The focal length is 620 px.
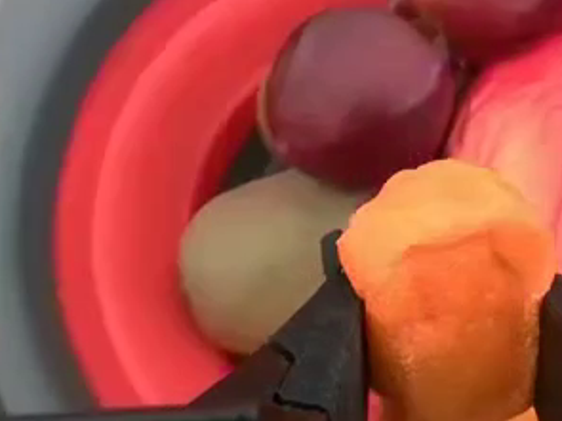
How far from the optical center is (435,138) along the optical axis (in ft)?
0.475

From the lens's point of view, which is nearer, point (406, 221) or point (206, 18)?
point (406, 221)

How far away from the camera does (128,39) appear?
178 millimetres

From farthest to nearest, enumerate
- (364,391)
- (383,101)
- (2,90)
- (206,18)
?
1. (206,18)
2. (2,90)
3. (383,101)
4. (364,391)

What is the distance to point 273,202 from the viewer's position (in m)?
0.163

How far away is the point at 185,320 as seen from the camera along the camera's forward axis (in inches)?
6.55

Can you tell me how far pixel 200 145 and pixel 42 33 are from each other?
0.163 feet

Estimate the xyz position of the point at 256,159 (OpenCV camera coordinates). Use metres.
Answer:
(-0.007, -0.016, 0.197)

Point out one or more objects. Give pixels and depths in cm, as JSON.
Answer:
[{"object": "orange fruit", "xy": [442, 300], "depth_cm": 8.6}, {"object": "red bowl", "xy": [159, 119], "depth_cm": 18.3}]

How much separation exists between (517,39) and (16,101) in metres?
0.126

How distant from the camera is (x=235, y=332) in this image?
163mm

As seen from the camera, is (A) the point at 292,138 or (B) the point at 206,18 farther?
(B) the point at 206,18

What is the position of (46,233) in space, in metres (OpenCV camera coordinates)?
(-0.053, 0.005, 0.153)

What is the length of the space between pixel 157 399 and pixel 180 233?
0.151ft

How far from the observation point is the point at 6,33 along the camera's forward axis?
0.556ft

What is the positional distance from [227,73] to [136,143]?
0.036 meters

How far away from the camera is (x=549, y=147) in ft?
0.471

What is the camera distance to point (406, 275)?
0.086m
